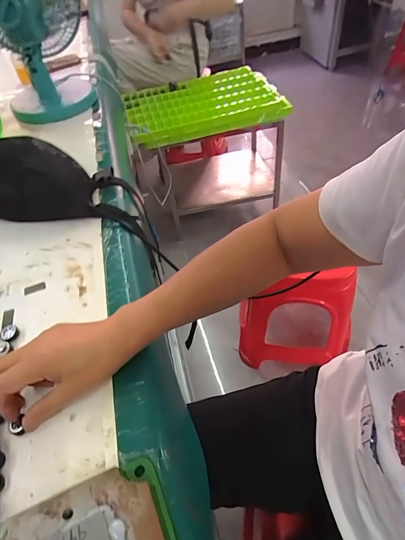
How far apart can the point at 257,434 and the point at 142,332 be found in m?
0.278

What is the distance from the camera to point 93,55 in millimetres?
1042

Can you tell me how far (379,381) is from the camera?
0.278 meters

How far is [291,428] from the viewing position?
48.8 centimetres

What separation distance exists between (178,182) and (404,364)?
165.0 centimetres

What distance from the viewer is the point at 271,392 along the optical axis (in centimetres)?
51.4

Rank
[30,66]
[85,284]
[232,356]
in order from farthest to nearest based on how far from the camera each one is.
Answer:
1. [232,356]
2. [30,66]
3. [85,284]

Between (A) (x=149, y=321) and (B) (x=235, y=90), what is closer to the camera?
(A) (x=149, y=321)

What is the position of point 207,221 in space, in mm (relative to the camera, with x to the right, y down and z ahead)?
(25, -234, 1652)

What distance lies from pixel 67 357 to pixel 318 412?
0.326m

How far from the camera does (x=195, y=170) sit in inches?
72.53

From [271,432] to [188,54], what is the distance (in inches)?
64.16

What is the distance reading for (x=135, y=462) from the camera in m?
0.293

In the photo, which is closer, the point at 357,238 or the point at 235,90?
the point at 357,238

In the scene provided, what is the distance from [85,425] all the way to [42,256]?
0.865 ft

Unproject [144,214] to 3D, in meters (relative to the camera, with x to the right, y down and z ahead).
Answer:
(-0.117, -0.112, 0.690)

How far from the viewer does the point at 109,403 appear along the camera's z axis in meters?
0.337

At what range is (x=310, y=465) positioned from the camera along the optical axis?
1.545 ft

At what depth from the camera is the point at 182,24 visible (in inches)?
55.76

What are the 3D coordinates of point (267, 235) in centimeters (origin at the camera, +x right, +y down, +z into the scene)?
(7.1, -3.7, 36.7)

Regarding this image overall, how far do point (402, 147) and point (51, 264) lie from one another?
435mm

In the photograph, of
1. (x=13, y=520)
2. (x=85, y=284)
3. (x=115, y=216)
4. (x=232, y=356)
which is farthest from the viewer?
(x=232, y=356)

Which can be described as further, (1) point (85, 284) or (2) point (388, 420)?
(1) point (85, 284)
